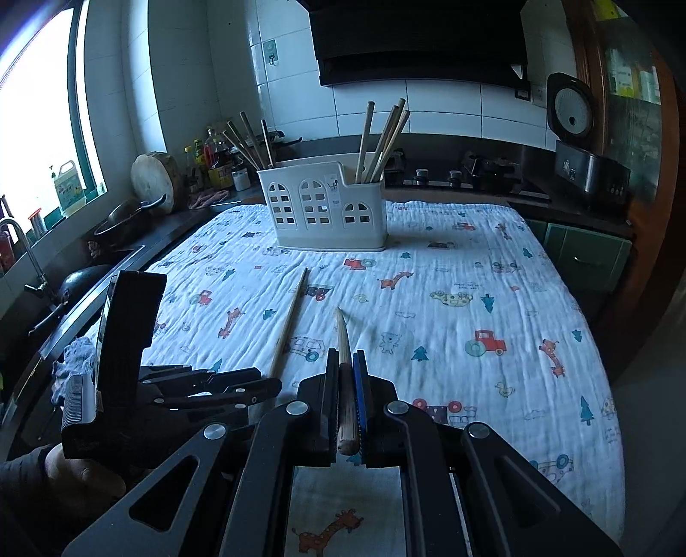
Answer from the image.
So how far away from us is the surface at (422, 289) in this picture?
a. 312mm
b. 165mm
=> a. 312mm
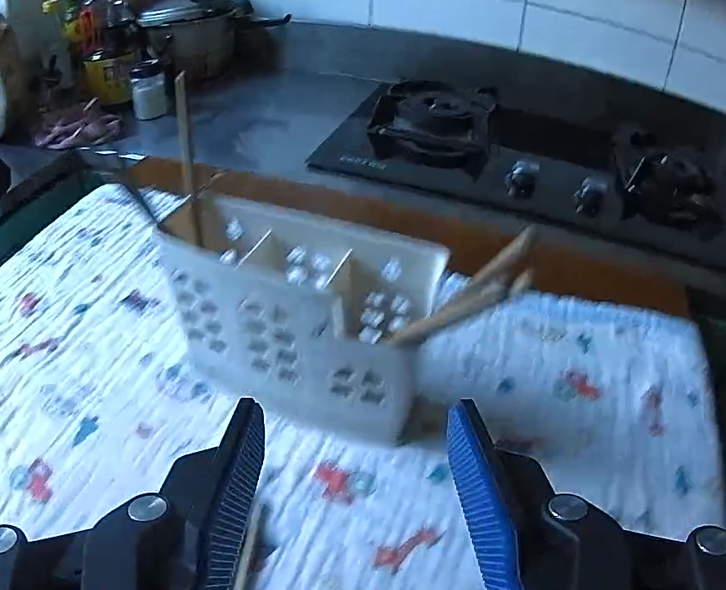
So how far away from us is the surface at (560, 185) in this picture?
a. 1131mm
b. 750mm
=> b. 750mm
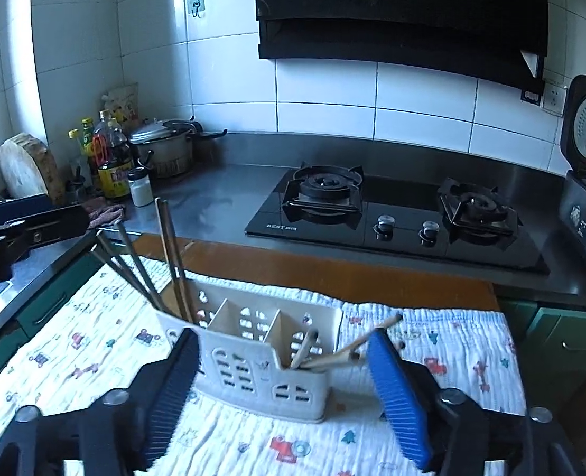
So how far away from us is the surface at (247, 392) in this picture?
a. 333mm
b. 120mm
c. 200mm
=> a. 333mm
